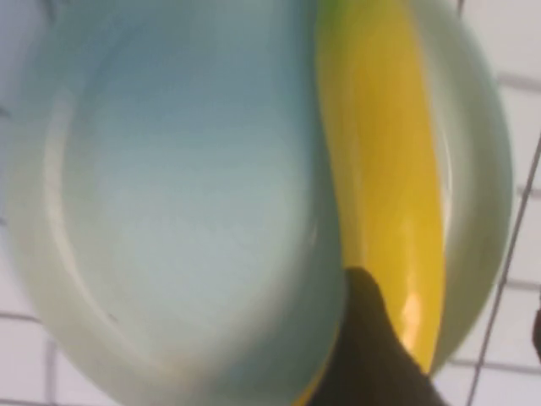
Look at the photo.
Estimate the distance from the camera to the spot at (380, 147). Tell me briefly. Around 16.5 centimeters.
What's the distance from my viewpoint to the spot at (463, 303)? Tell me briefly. That's 21.7 centimeters.
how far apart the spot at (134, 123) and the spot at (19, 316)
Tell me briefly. My estimate is 9.6 centimeters.
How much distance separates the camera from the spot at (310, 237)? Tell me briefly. Depth: 21.2 centimeters.
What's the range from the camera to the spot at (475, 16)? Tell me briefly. Around 19.2 centimeters.
